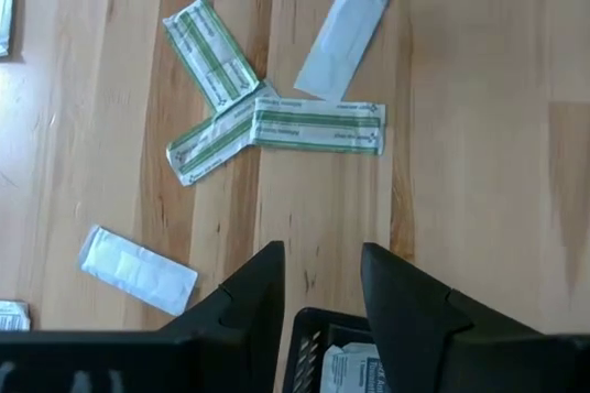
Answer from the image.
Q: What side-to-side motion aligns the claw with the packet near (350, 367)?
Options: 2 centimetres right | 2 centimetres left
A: 2 centimetres right
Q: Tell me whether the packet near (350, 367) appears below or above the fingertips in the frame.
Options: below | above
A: below
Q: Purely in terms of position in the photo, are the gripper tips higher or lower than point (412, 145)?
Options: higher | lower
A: lower
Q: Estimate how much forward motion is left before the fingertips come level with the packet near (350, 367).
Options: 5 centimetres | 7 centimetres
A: 7 centimetres
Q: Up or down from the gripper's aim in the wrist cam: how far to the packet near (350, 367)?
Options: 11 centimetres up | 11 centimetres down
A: 11 centimetres down
